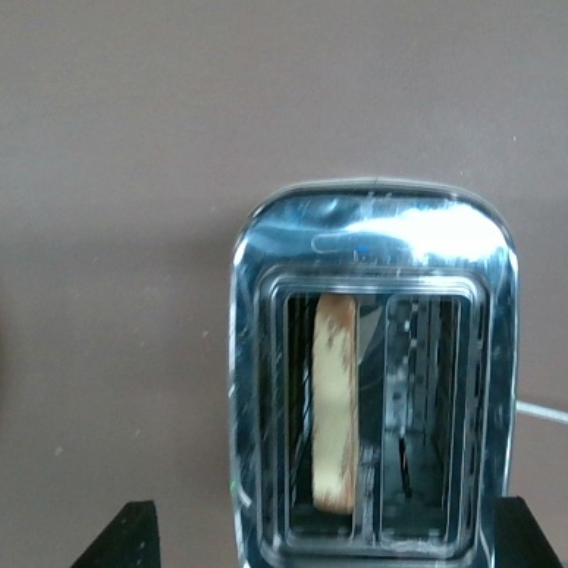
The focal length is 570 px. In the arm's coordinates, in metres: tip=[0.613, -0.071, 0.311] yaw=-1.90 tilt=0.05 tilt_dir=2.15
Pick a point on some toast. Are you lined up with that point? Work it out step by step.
Toast: pixel (335, 404)
Spot straight below the gripper: (348, 384)
Gap right in the picture: about -0.007 m
Gap up in the picture: about -0.011 m
Picture right, in the arm's axes = (cos(yaw), sin(yaw)) = (cos(-1.90), sin(-1.90)) = (-0.323, -0.946)
Picture up, in the arm's axes = (-sin(yaw), cos(yaw)) = (0.946, -0.323)
Move = gap right * picture right + gap up * picture up = -0.007 * (-0.323, -0.946) + (-0.011) * (0.946, -0.323) = (-0.008, 0.010) m
Goal = tip + move = (0.613, -0.071) + (-0.008, 0.010) = (0.605, -0.061) m
Length of the move = sqrt((-0.008)^2 + 0.010^2) = 0.013 m
Lined up (within 0.02 m)? 0.013 < 0.02, so yes
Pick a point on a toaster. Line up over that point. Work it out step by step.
Toaster: pixel (374, 395)
Spot straight below the gripper: (348, 384)
Gap right in the picture: about 0.013 m
Gap up in the picture: about -0.013 m
Picture right, in the arm's axes = (cos(yaw), sin(yaw)) = (cos(-1.90), sin(-1.90)) = (-0.323, -0.946)
Picture up, in the arm's axes = (-sin(yaw), cos(yaw)) = (0.946, -0.323)
Move = gap right * picture right + gap up * picture up = 0.013 * (-0.323, -0.946) + (-0.013) * (0.946, -0.323) = (-0.016, -0.008) m
Goal = tip + move = (0.613, -0.071) + (-0.016, -0.008) = (0.597, -0.079) m
Length of the move = sqrt((-0.016)^2 + (-0.008)^2) = 0.018 m
Lined up to begin with (within 0.02 m)? 0.018 < 0.02, so yes
